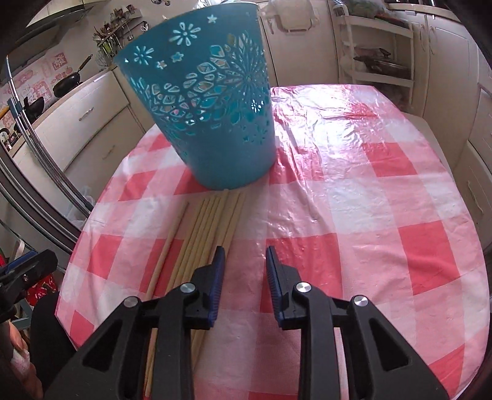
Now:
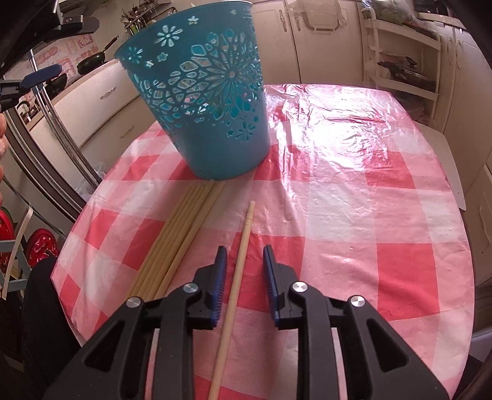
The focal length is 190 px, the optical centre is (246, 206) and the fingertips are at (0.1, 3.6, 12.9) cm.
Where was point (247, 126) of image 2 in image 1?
[260, 130]
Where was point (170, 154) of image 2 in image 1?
[169, 168]
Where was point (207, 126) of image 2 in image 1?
[222, 132]
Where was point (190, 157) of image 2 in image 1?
[201, 167]
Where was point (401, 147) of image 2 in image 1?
[396, 137]
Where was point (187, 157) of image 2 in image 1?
[197, 168]
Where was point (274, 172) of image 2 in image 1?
[288, 174]
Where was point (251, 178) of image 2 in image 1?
[266, 183]
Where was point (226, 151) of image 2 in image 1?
[241, 158]
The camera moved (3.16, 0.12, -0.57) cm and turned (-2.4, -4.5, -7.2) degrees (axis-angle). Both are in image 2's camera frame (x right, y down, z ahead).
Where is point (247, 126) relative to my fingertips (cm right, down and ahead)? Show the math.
Match in image 1: (260, 130)
Lens distortion: small
Without the rotation = (260, 130) rotated by (2.4, 4.5, 7.2) degrees = (286, 123)
Disparity in x = 286 - 247 = 39 px
Pixels from centre = 286 - 246 = 40 px
Depth = (focal length * move right - pixels from centre * move ahead) / disparity = (190 * 3.16 - 40 * (-0.57)) / 39 = (600.4 - (-22.8)) / 39 = 623.2 / 39 = 16.0 cm
Right of the camera ≈ 0.1 cm
Down from the camera ≈ -7.2 cm
Offset = (right, down, depth) - fingertips = (0.1, -7.2, 16.0) - (0.1, 3.6, 12.9) = (0.0, -10.8, 3.1) cm
Between the fingers? no
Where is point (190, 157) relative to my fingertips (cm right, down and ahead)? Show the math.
Match in image 1: (201, 167)
Lens distortion: small
Without the rotation = (201, 167) rotated by (2.4, 4.5, 7.2) degrees = (222, 155)
Disparity in x = 222 - 190 = 32 px
Pixels from centre = 222 - 246 = -24 px
Depth = (focal length * move right - pixels from centre * move ahead) / disparity = (190 * 3.16 - (-24) * (-0.57)) / 32 = (600.4 - 13.68) / 32 = 586.72 / 32 = 18.3 cm
Right of the camera ≈ -5.6 cm
Down from the camera ≈ -5.0 cm
Offset = (right, down, depth) - fingertips = (-5.6, -5.0, 18.3) - (0.1, 3.6, 12.9) = (-5.7, -8.6, 5.4) cm
Between the fingers? no
